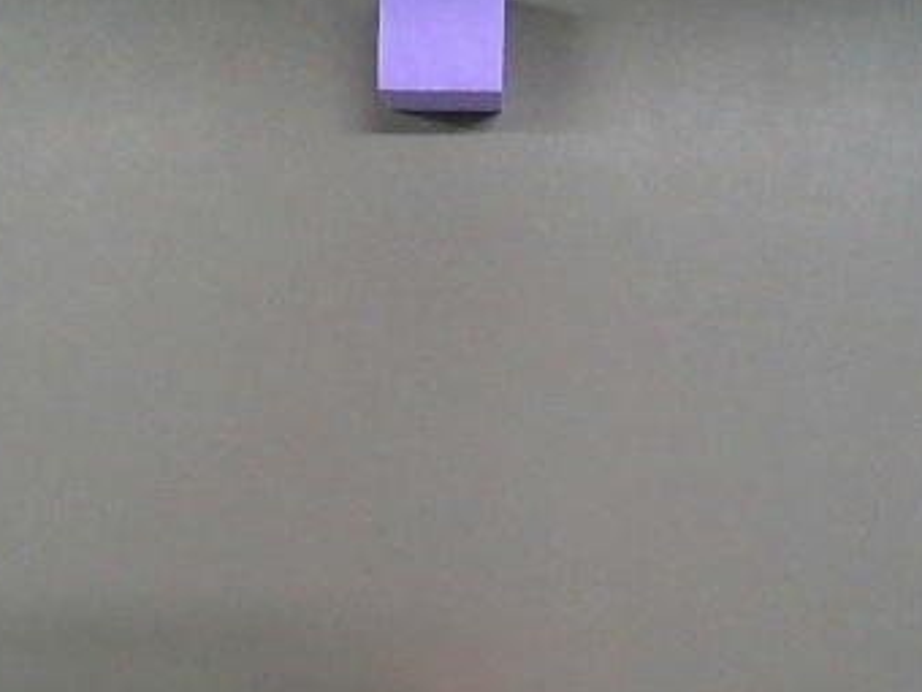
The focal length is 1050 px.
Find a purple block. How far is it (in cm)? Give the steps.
Pixel: (440, 20)
Endpoints: (381, 34), (503, 38)
Size in the image = √((503 − 381)² + (38 − 34)²) = 122 px
Actual size ≈ 6.1 cm
Depth = focal length × actual size ÷ size in the image = 1050 × 6.1 ÷ 122 = 52.5 cm
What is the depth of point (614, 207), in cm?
57.6
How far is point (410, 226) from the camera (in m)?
0.583
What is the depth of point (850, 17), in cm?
55.4
